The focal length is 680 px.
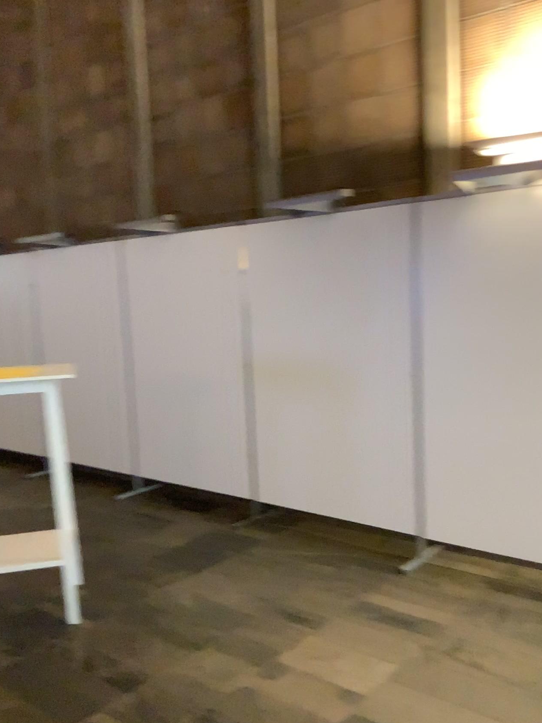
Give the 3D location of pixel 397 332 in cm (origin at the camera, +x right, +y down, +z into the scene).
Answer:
(69, -16, 370)

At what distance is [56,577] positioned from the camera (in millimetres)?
3729

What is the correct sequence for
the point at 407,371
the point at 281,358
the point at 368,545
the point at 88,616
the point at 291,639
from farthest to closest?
1. the point at 281,358
2. the point at 368,545
3. the point at 407,371
4. the point at 88,616
5. the point at 291,639

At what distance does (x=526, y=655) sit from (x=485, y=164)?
2.27m

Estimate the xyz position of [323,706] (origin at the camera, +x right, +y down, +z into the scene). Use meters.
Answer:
(0.19, 1.25, 2.44)

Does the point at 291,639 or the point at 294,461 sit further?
the point at 294,461

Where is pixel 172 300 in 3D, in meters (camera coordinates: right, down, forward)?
(-0.69, -0.43, 4.81)

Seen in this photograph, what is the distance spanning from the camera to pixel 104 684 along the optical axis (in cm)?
267

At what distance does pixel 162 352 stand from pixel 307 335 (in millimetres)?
1309

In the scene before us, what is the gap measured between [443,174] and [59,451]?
7.91 ft

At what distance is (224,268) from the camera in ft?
14.7

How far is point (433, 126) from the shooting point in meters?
3.69

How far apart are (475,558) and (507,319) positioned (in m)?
1.34

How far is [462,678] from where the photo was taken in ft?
8.46

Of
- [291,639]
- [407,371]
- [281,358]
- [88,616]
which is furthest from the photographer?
[281,358]

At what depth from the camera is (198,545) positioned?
161 inches

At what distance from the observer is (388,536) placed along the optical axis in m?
4.04

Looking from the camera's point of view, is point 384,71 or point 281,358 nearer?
point 384,71

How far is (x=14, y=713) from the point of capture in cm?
250

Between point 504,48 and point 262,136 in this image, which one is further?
point 262,136

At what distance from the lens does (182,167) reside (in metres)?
4.97

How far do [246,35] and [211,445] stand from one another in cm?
272

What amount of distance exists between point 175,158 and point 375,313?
2.13 metres
